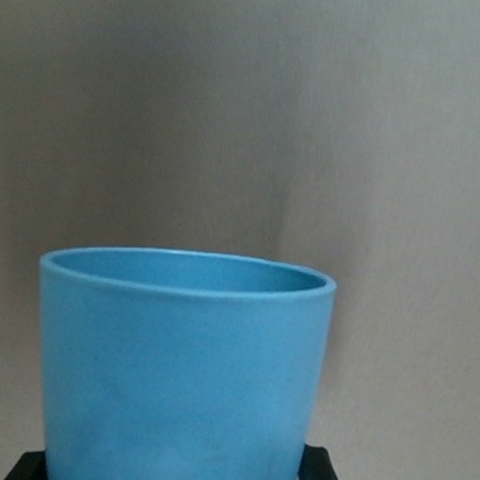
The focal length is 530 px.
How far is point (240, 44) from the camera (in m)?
0.214
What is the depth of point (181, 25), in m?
0.215
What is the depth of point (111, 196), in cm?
21.3
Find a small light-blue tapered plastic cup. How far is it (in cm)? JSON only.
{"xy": [183, 354], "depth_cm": 10.9}
